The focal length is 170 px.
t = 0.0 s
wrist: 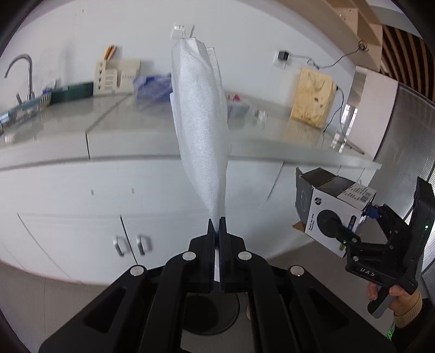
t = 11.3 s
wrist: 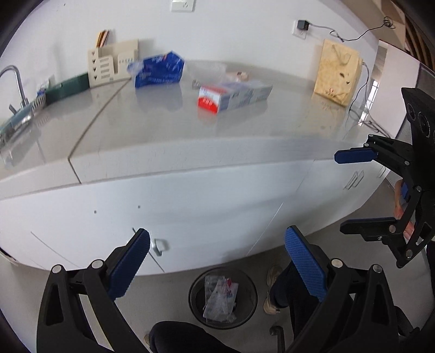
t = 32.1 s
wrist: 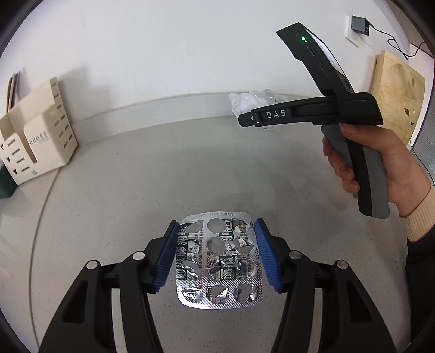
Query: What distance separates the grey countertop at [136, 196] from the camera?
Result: Its depth is about 0.180 m.
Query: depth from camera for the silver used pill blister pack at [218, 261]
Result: 0.102 m or so.
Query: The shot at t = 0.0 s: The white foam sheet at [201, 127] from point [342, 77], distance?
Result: About 1.654 m apart.
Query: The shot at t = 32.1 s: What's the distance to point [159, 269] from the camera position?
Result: I'd estimate 0.075 m.
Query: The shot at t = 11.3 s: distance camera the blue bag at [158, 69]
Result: Maybe 0.386 m.
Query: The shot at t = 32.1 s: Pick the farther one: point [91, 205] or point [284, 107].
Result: Point [91, 205], it's more distant.
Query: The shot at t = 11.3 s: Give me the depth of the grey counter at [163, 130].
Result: Its depth is about 0.242 m.
